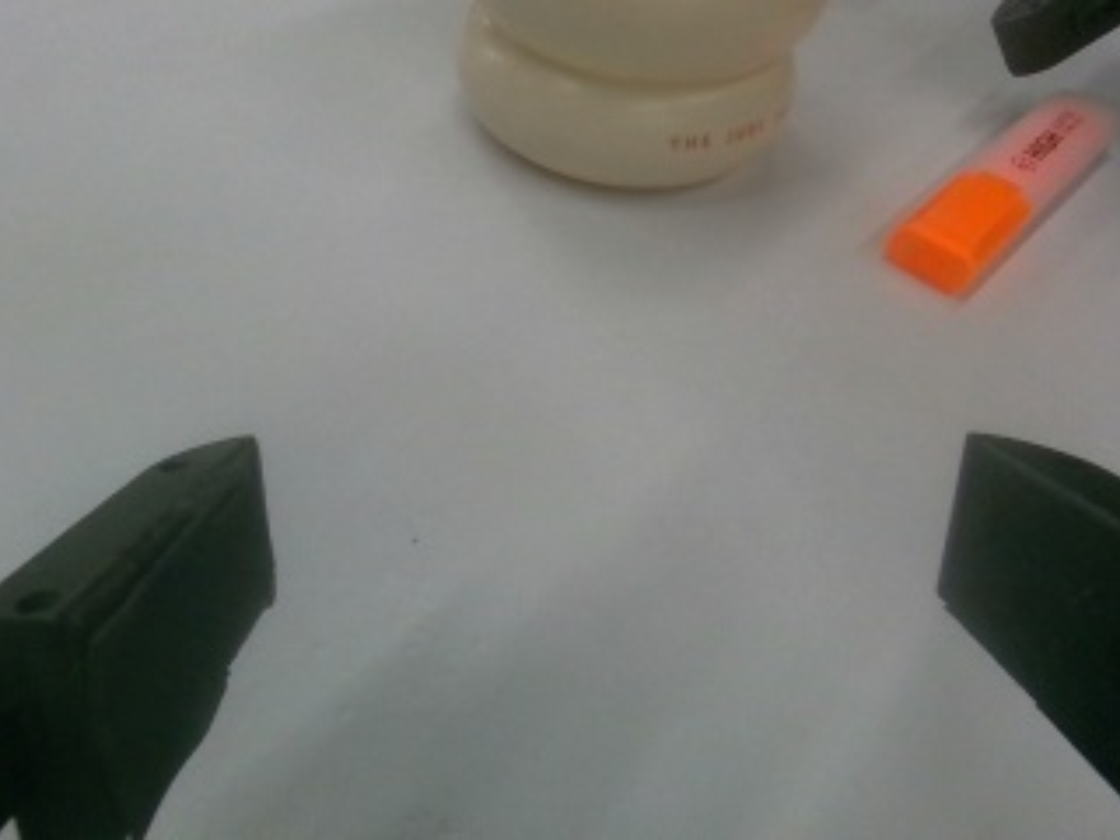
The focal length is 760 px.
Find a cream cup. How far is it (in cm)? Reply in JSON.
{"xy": [631, 89], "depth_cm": 19.3}
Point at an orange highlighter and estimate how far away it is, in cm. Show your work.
Position in the image: (1002, 197)
Endpoints: (972, 159), (1034, 220)
Size in the image = sqrt((1034 - 972)**2 + (220 - 159)**2) = 87 px
True size ~ 2.6 cm
Distance = focal length * true size / size in the image = 760 * 2.6 / 87 = 22.7 cm
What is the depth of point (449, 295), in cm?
19.0
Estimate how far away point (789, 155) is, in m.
0.242
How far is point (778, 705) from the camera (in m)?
0.134
